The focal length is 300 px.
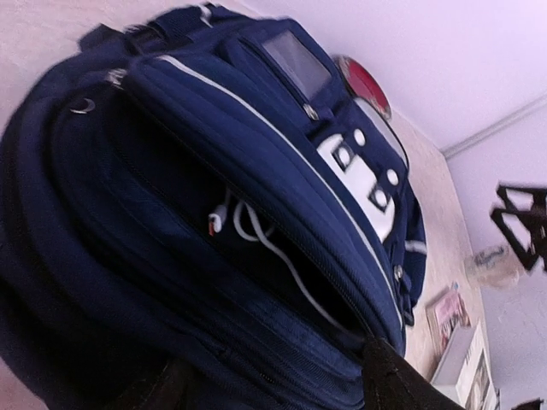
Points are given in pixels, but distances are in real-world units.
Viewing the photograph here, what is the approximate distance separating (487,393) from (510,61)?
0.74m

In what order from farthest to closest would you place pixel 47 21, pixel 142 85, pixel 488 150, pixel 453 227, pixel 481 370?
pixel 488 150
pixel 453 227
pixel 481 370
pixel 47 21
pixel 142 85

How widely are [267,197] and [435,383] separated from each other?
398 millimetres

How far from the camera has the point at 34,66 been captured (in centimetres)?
18.2

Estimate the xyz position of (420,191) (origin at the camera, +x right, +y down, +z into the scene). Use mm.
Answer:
(294, -28, 562)

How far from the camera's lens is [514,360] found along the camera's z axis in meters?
0.55

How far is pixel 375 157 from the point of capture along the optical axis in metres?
0.31

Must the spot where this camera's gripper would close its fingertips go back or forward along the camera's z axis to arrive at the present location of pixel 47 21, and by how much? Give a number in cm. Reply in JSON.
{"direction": "forward", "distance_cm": 10.5}

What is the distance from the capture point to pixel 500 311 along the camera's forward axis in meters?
0.63

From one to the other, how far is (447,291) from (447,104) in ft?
1.62

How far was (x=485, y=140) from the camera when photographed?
0.78 metres

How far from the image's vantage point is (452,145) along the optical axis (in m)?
0.84

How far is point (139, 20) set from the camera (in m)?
0.28

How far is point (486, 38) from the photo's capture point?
48.6 centimetres

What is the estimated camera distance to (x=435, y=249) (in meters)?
0.51

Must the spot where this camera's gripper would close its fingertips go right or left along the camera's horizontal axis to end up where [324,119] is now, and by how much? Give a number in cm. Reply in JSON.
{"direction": "right", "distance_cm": 4.8}

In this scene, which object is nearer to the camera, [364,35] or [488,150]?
[364,35]

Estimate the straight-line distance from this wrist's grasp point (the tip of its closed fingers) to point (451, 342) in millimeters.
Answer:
441

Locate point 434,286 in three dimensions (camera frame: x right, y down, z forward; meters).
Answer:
(0.273, 0.138, 0.453)

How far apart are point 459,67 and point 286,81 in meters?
0.57

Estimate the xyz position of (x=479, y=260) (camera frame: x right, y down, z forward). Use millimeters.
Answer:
(471, 126, 573)

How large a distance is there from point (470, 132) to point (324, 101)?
2.445 ft

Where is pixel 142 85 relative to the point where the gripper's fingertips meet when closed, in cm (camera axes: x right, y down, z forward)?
(-5.1, -9.6, 0.6)

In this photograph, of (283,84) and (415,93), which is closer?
(283,84)

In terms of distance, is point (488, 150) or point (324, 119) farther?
point (488, 150)

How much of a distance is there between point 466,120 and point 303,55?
68.5 centimetres

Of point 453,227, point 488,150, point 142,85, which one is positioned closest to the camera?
point 142,85
